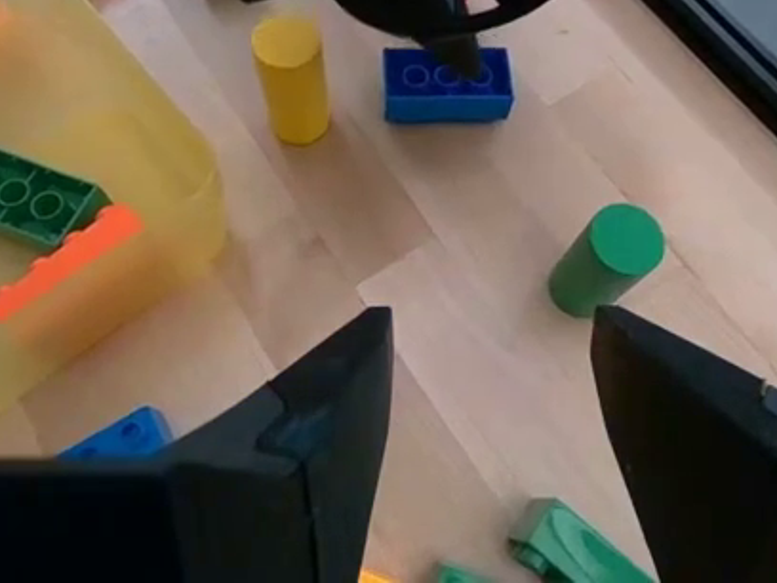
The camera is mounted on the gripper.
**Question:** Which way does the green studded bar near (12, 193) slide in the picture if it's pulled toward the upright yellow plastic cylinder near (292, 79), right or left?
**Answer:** Right

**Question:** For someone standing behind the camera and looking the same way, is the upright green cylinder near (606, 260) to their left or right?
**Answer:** Right

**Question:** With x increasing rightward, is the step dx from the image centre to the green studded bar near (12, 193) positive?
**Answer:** No

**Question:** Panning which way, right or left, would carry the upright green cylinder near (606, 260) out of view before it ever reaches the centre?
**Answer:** Left

